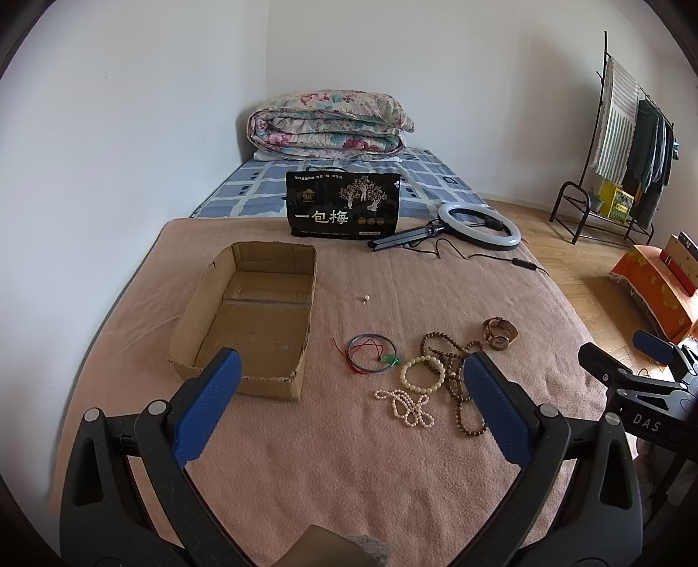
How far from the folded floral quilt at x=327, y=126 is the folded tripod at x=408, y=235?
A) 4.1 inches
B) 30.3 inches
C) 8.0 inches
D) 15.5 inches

B

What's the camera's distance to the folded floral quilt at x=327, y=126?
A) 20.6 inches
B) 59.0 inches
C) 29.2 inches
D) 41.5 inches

D

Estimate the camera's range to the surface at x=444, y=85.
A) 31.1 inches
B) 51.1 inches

B

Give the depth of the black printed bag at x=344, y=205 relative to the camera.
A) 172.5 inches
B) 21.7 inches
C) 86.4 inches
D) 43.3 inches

B

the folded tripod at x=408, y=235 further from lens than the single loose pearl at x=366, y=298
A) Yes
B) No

A

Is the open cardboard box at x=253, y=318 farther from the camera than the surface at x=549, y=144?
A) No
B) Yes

A

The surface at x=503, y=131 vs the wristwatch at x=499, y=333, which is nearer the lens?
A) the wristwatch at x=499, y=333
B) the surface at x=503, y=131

A

